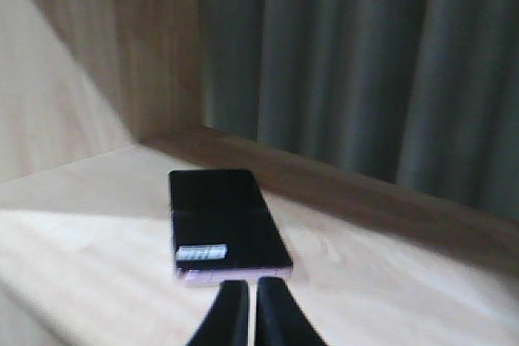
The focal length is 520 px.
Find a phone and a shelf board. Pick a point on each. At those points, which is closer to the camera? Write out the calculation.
Phone: pixel (225, 219), depth ≈ 40.2 cm
Shelf board: pixel (388, 300), depth ≈ 32.3 cm
Depths: 32.3 < 40.2
Closer to the camera: shelf board
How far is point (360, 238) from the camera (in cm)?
39.5
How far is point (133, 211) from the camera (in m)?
0.42
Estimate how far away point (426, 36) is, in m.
0.49
